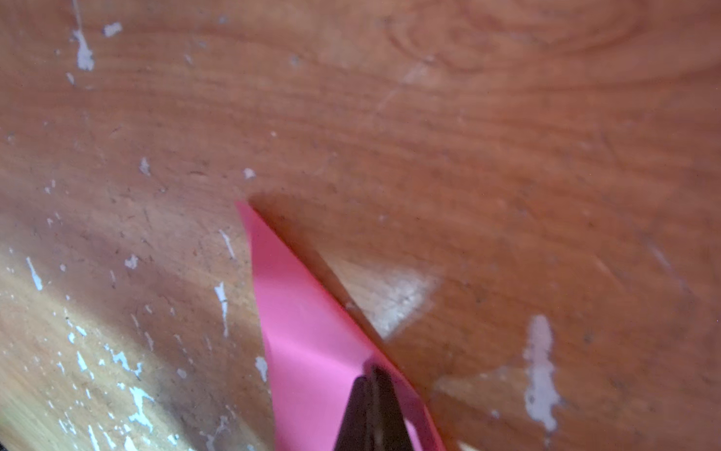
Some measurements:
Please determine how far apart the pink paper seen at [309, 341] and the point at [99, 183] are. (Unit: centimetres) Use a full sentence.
From the pink paper seen at [309, 341] to the point at [99, 183] it is 11.1 cm.
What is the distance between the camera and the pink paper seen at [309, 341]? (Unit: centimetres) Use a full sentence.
From the lens, the pink paper seen at [309, 341] is about 10.7 cm away.
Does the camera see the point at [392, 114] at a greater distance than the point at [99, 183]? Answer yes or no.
No
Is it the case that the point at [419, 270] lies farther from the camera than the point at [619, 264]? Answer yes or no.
Yes
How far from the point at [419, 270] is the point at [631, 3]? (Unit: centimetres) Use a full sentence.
As the crow flies, the point at [631, 3] to the point at [419, 270] is 6.3 cm.
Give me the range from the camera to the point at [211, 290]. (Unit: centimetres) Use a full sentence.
The camera's distance to the point at [211, 290] comes out to 12.5 cm.
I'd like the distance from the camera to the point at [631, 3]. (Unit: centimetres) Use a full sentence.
The z-distance from the camera to the point at [631, 3] is 5.1 cm.
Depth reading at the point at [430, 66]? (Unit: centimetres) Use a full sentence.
The estimated depth of the point at [430, 66] from the camera is 6.9 cm.
